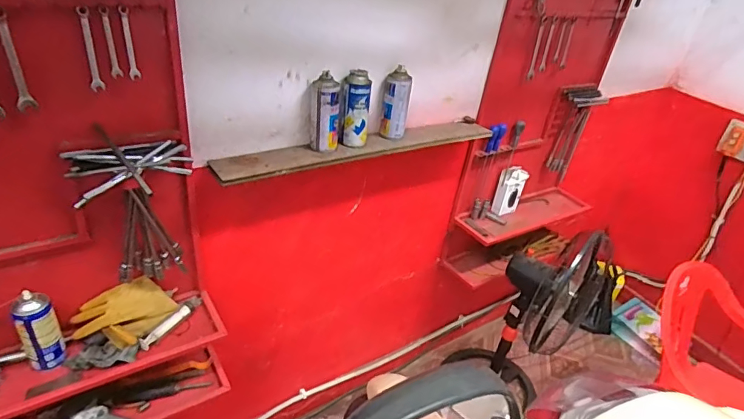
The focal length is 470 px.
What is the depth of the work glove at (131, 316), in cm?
100.2
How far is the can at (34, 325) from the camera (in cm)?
90.5
